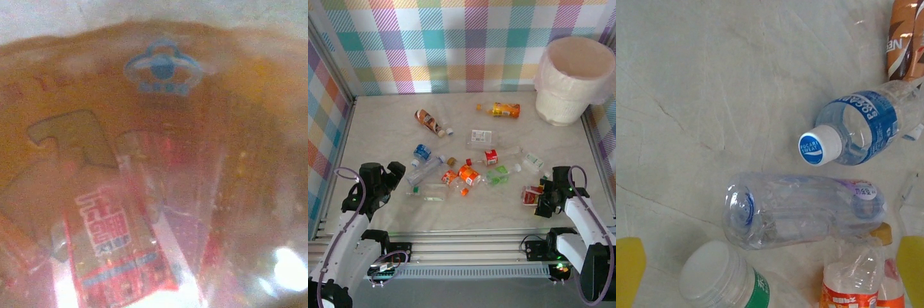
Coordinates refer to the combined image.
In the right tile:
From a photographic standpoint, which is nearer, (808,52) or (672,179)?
(672,179)

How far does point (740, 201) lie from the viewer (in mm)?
177

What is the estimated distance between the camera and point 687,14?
0.549 feet

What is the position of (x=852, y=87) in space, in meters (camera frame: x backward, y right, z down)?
(-0.292, 0.096, -0.078)

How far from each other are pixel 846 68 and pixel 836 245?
190 millimetres

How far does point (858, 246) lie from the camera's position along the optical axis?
240 mm

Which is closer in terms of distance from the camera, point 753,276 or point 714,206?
point 753,276

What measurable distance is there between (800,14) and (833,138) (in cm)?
12.5

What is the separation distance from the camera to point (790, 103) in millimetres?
231

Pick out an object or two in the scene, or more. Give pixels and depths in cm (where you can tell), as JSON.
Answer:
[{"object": "brown bottle", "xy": [913, 39], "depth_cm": 29.8}, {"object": "clear bottle", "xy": [804, 208]}, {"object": "capped blue bottle", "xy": [855, 125], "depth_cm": 20.8}]

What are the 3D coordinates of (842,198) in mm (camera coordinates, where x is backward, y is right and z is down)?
(-205, 59, 36)

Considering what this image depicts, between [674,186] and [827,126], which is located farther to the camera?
[827,126]

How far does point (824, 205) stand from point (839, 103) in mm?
90

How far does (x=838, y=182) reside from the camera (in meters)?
0.212

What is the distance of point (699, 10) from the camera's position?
17.2cm

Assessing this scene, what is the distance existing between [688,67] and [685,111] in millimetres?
30

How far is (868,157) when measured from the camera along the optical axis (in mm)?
219

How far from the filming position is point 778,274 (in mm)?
232
